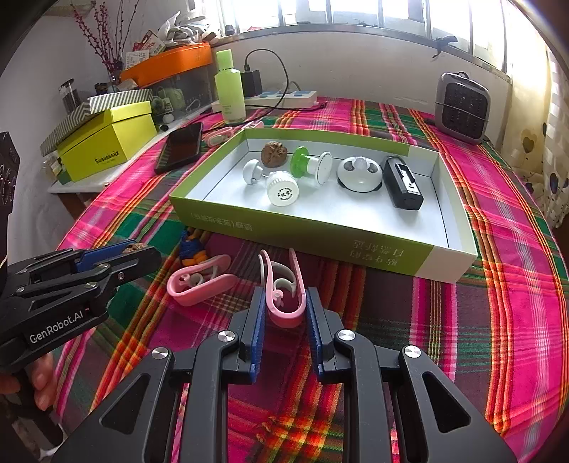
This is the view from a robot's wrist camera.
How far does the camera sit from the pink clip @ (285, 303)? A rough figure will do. Estimated at 12 cm.
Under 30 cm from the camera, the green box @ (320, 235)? Yes.
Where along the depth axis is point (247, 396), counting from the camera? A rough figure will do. About 10 cm from the camera.
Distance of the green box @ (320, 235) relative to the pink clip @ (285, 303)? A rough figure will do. Close to 5 cm.
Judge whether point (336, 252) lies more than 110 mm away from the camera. Yes.
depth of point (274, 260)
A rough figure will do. Around 16 cm.
